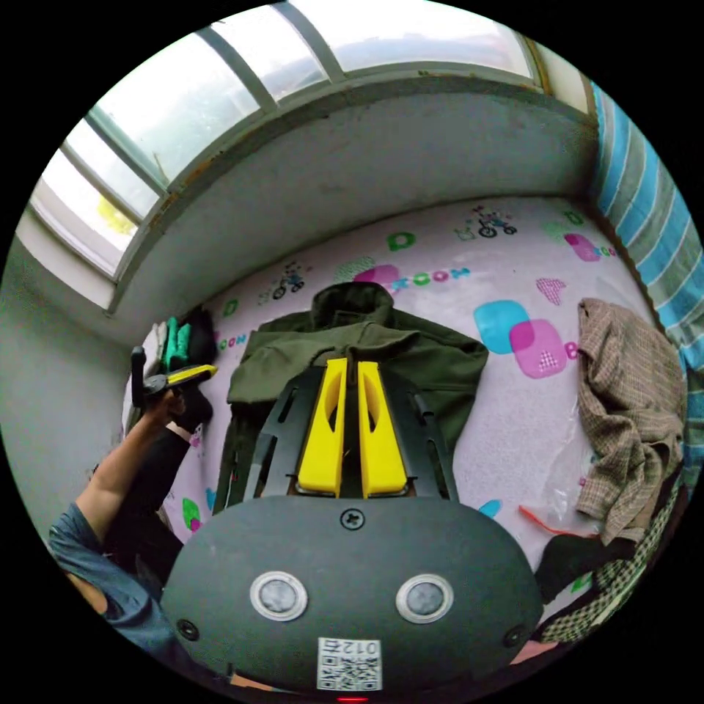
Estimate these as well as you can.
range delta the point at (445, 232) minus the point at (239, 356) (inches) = -3.4
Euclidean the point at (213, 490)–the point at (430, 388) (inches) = 21.6
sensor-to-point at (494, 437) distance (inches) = 9.5
